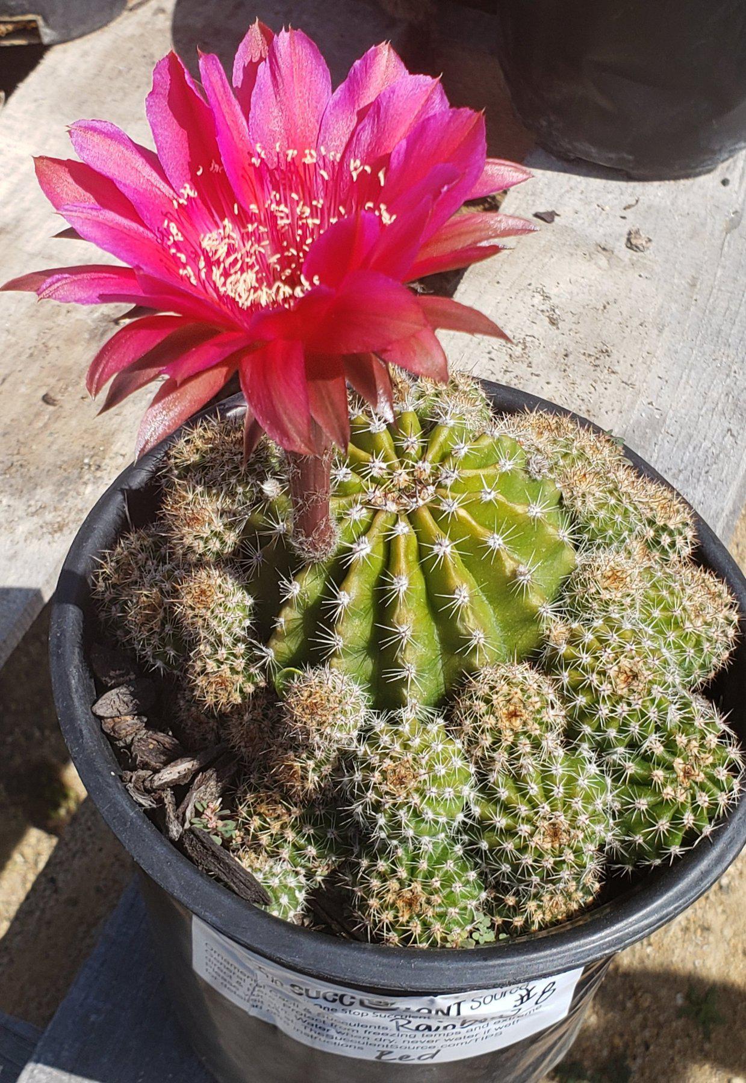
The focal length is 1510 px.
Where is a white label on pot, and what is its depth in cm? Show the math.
Location: (377, 1014)
Edge pixels: (195, 968), (563, 1017)
Apparent size = √((563 − 195)² + (1017 − 968)²) = 371 px
True size ≈ 9.0 cm
Distance from the camera = focal length × true size ÷ apparent size = 1510 × 9.0 ÷ 371 = 36.6 cm
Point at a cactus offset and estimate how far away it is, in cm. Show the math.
Location: (604, 487)
Edge pixels: (511, 415), (689, 553)
Apparent size = √((689 − 511)² + (553 − 415)²) = 225 px
True size ≈ 6.0 cm
Distance from the camera = focal length × true size ÷ apparent size = 1510 × 6.0 ÷ 225 = 40.3 cm
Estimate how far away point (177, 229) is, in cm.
31.5
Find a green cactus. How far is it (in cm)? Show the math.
Location: (426, 558)
Edge pixels: (353, 675), (504, 437)
Apparent size = √((504 − 353)² + (675 − 437)²) = 282 px
True size ≈ 6.6 cm
Distance from the camera = focal length × true size ÷ apparent size = 1510 × 6.6 ÷ 282 = 35.3 cm
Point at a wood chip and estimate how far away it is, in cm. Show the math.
Location: (223, 866)
Edge pixels: (183, 834), (268, 902)
Apparent size = √((268 − 183)² + (902 − 834)²) = 109 px
True size ≈ 2.6 cm
Distance from the camera = focal length × true size ÷ apparent size = 1510 × 2.6 ÷ 109 = 36.0 cm
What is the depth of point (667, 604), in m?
0.373
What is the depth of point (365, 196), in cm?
31.0
